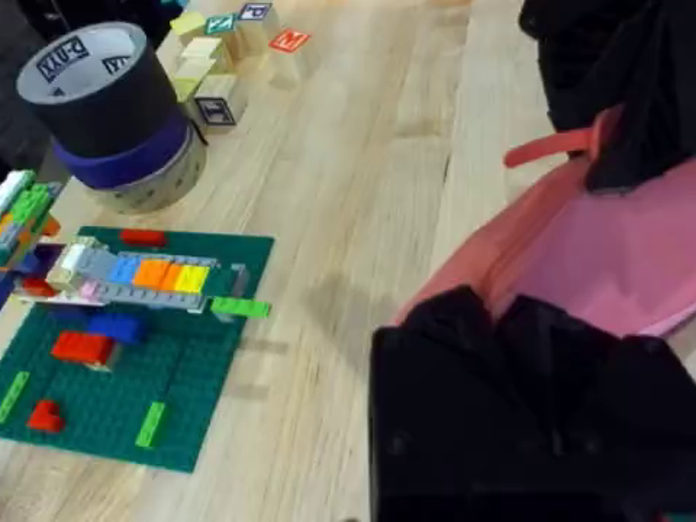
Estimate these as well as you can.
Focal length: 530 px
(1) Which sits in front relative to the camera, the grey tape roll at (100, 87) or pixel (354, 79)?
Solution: That's the grey tape roll at (100, 87).
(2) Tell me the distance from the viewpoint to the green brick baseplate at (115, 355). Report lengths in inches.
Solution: Looks like 12.9 in.
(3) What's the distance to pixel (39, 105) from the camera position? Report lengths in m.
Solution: It's 0.350 m away.
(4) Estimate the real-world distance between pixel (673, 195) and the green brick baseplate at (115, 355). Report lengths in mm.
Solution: It comes to 314 mm.
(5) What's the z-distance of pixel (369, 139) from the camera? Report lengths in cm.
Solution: I'd estimate 41.5 cm.
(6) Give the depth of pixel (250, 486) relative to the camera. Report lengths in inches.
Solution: Approximately 10.9 in.
